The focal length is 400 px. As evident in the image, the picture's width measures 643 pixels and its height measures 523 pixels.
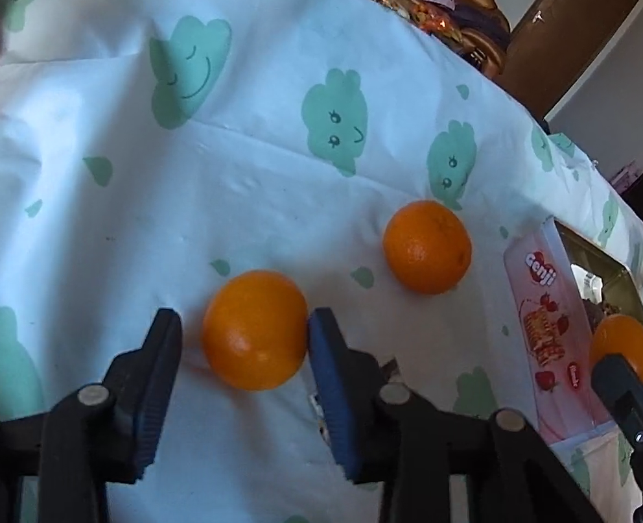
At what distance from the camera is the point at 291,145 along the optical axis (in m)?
0.208

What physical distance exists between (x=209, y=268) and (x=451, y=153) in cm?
19.1

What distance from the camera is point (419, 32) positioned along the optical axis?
25.0 centimetres

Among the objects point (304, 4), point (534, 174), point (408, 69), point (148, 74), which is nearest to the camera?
point (148, 74)

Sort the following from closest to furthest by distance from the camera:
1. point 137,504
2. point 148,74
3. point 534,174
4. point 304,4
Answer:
point 137,504 < point 148,74 < point 304,4 < point 534,174

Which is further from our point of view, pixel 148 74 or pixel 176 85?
pixel 176 85

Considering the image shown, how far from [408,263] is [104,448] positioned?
0.151m

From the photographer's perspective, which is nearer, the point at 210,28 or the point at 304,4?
the point at 210,28

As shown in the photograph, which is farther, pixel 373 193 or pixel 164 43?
pixel 373 193

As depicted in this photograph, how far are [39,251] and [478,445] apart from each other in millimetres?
133

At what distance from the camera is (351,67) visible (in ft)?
0.733

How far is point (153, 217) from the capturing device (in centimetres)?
14.3

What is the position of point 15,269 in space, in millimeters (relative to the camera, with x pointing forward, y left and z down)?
(97, 94, 5)

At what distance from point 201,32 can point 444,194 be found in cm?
18.5

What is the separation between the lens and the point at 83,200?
11.7 centimetres

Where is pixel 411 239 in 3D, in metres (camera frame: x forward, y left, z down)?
(0.183, -0.042, -0.009)

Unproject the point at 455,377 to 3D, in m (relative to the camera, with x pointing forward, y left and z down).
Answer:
(0.189, -0.070, 0.059)

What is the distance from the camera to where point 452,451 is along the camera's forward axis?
7.4cm

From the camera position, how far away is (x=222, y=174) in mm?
175

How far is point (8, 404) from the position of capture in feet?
0.269

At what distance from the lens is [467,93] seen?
26.2 centimetres

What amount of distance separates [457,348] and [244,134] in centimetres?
15.9

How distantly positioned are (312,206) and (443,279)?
0.243ft
